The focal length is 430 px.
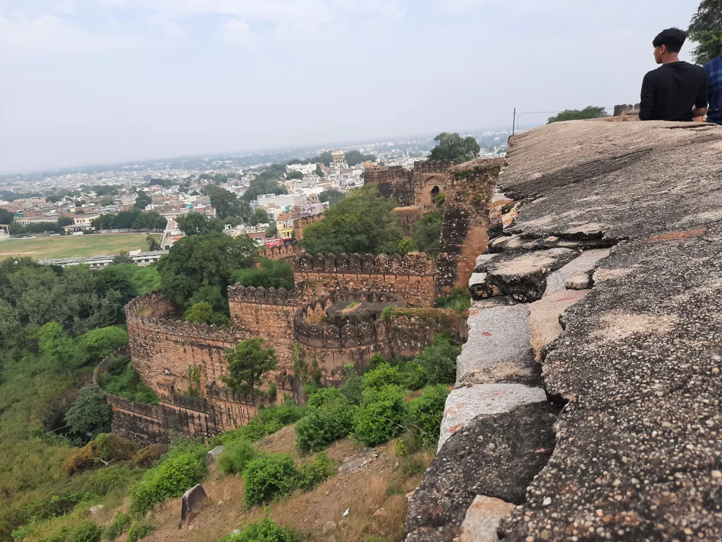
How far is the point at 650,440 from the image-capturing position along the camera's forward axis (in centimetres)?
97

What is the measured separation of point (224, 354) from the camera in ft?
52.3

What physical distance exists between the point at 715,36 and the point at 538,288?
1540cm

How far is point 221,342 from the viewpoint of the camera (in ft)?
52.6

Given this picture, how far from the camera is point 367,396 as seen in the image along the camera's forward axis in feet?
24.1

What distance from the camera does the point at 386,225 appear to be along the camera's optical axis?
21.9 metres

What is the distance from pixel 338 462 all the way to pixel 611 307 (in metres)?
5.46

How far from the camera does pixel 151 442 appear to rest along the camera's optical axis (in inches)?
628

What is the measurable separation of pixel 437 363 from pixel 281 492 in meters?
3.50

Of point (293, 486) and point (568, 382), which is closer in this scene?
point (568, 382)

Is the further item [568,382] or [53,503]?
[53,503]

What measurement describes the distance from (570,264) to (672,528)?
5.06ft

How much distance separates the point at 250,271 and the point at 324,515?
17.6 meters

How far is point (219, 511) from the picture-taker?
6324mm

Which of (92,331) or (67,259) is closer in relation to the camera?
(92,331)

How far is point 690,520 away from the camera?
81 centimetres

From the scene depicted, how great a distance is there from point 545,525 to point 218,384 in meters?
16.6

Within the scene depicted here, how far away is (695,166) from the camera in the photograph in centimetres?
296

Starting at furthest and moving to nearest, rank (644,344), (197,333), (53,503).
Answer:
(197,333), (53,503), (644,344)

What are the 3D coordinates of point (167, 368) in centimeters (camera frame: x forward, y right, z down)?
(1767, -793, 400)

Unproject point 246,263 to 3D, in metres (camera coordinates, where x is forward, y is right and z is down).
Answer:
(24.27, -6.45, -0.40)

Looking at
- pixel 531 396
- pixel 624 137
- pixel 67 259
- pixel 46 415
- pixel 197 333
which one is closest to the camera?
pixel 531 396

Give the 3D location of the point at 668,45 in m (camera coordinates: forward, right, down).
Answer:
(4.14, 2.95, -2.16)
